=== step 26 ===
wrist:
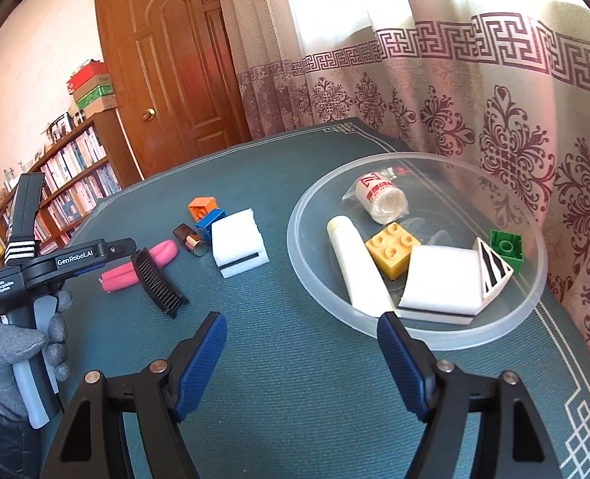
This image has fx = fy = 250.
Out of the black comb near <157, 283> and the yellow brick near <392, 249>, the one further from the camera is the black comb.
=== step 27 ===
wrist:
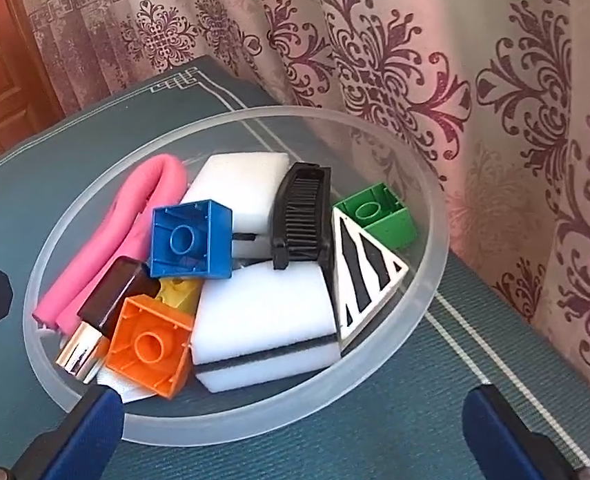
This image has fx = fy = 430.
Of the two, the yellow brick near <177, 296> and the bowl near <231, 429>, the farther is the yellow brick.
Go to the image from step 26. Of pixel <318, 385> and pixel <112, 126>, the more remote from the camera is pixel <112, 126>.
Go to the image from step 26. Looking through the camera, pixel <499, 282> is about one hundred twenty-one millimetres away.
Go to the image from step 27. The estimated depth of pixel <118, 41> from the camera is seven hundred forty-three millimetres.
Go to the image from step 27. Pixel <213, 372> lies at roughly one hundred fifty-five millimetres from the camera.
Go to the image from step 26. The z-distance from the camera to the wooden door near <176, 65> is one thousand nine millimetres.
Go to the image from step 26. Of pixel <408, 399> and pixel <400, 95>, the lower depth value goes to pixel <408, 399>.
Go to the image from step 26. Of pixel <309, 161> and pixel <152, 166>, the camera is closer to pixel <309, 161>.
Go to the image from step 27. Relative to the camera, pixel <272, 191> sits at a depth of two hundred seven millimetres.
